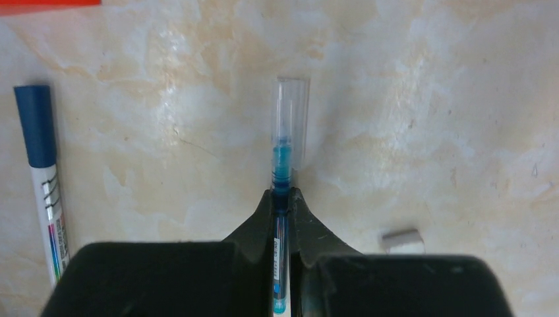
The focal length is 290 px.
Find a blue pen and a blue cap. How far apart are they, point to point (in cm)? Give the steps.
Blue pen: at (290, 92), depth ≈ 13.1 cm
Blue cap: at (33, 94), depth ≈ 12.7 cm
Offset in the image plane ≈ 11.6 cm
Depth offset = 13.1 - 12.7 = 0.4 cm
Straight-line distance = sqrt(offset in the image plane^2 + depth offset^2) = sqrt(11.6^2 + 0.4^2) = 11.6 cm
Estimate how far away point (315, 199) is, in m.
0.152
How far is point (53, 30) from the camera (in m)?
0.124
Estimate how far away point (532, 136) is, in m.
0.134
